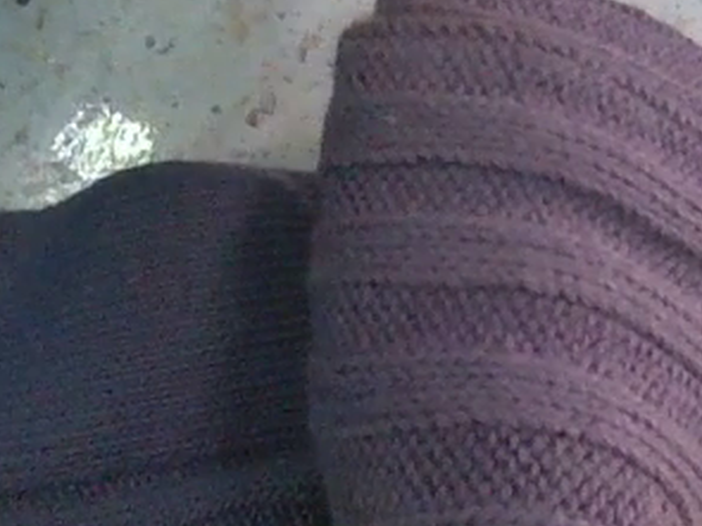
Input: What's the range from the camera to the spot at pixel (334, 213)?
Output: 3.3 inches
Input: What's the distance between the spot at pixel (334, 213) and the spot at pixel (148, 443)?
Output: 1.8 inches
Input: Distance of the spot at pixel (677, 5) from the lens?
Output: 5.7 inches
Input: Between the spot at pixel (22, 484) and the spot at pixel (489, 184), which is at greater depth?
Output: The spot at pixel (22, 484)
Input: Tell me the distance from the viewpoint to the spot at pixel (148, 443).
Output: 4.6 inches
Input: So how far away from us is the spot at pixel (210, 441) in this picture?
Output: 4.5 inches
